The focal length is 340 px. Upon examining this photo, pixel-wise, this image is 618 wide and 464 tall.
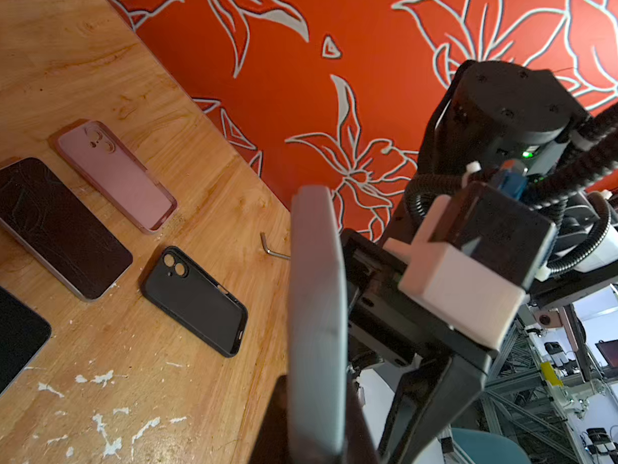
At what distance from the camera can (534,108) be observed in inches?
6.92

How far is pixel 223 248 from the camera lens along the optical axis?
53.5 centimetres

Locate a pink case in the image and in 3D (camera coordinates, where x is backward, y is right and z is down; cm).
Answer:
[117,177], at (-42.7, -24.4, -6.7)

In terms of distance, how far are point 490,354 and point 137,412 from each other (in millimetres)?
326

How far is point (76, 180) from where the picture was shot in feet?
1.274

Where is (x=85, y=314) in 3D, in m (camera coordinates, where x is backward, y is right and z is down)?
(-0.342, -0.221, 0.074)

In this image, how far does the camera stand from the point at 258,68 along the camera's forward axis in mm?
656

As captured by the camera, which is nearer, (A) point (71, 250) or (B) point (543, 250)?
(B) point (543, 250)

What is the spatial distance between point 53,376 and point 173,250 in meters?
0.178

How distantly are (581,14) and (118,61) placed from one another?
75.9cm

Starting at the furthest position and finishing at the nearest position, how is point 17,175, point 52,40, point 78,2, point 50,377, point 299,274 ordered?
point 78,2
point 52,40
point 17,175
point 50,377
point 299,274

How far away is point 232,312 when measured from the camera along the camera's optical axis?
493mm

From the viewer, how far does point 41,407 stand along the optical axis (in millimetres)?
290

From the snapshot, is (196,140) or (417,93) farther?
(417,93)

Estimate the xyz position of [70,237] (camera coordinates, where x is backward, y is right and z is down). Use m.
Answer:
(-0.350, -0.245, 0.004)

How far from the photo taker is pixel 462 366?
17.5 cm

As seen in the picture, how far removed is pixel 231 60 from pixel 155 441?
59.6 cm

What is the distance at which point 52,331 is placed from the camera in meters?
0.316
